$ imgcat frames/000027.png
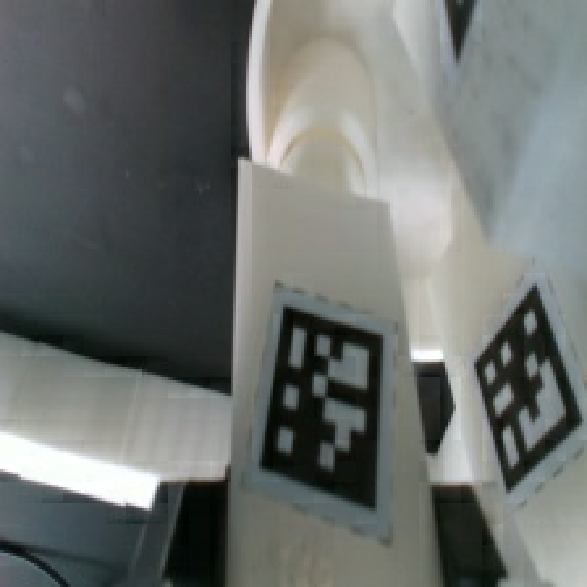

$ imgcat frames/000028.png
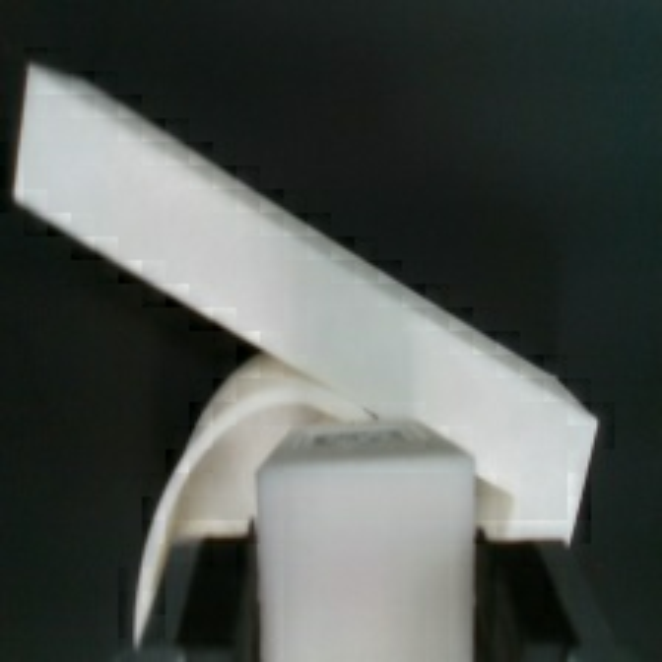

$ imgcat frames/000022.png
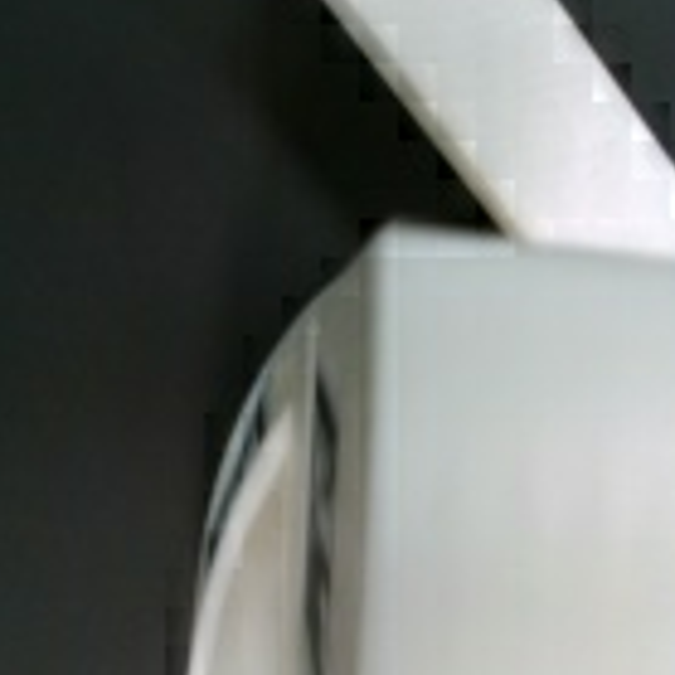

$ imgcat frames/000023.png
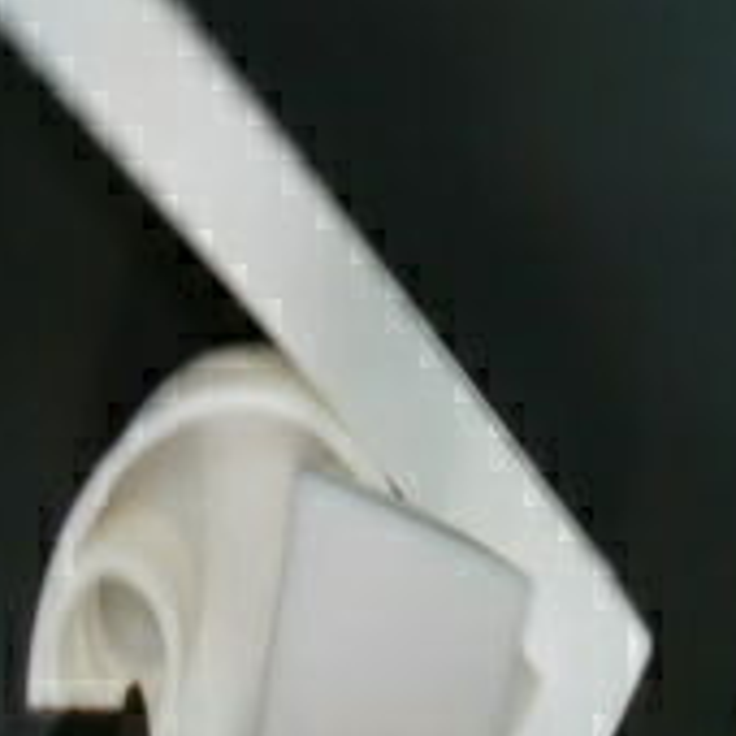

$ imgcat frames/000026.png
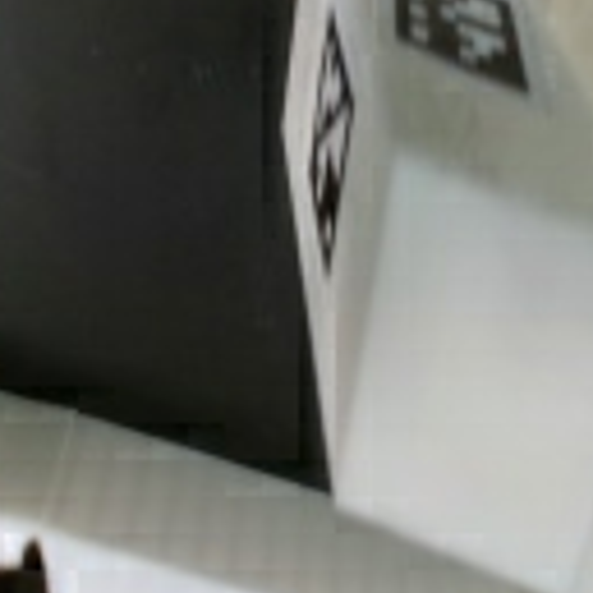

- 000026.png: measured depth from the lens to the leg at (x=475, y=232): 9.0 centimetres.
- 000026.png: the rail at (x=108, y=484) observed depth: 21.8 centimetres.
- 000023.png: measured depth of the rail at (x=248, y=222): 14.9 centimetres.
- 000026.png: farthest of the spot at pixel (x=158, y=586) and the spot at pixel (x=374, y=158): The spot at pixel (x=158, y=586).
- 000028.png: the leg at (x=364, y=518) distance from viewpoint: 6.7 centimetres.
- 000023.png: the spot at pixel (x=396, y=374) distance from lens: 15.5 centimetres.
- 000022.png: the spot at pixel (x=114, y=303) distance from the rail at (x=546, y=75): 8.7 centimetres.
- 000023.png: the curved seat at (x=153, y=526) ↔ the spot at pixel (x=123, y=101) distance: 6.1 centimetres.
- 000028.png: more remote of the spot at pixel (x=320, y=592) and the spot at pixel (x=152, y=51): The spot at pixel (x=152, y=51).
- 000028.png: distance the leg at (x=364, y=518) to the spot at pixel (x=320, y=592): 0.9 centimetres.
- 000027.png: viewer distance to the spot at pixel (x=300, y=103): 11.9 centimetres.
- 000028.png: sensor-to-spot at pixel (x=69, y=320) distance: 16.1 centimetres.
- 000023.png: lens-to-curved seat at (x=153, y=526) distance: 17.3 centimetres.
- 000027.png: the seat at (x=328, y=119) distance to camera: 10.9 centimetres.
